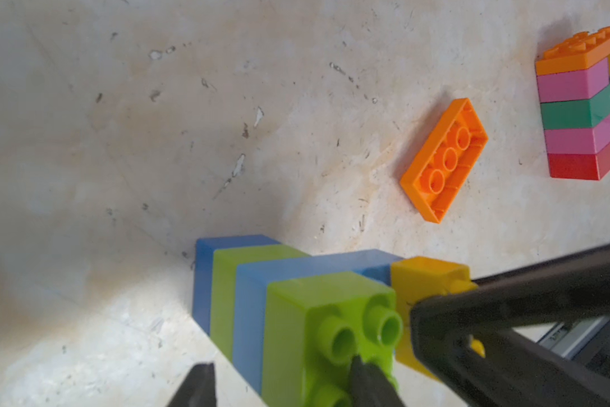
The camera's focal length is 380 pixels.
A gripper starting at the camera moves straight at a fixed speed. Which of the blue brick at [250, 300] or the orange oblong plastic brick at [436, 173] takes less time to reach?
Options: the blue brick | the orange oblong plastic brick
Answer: the blue brick
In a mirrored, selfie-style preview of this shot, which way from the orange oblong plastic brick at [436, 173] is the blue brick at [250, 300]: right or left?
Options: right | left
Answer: right
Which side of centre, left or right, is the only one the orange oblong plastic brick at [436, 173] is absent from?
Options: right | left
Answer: left
